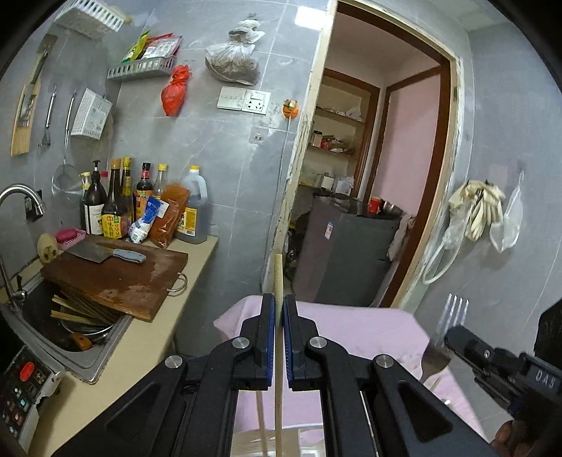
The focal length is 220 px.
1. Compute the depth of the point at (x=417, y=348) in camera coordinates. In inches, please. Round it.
Its depth is about 16 in.
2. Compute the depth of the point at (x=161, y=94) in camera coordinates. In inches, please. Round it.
Its depth is about 20 in.
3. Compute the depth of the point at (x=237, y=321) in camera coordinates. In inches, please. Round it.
Its depth is about 18 in.
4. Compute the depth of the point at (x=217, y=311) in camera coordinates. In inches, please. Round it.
Its depth is about 36 in.
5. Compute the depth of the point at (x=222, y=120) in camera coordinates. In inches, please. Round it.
Its depth is about 25 in.
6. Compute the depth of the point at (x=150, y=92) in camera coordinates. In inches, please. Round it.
Its depth is about 22 in.
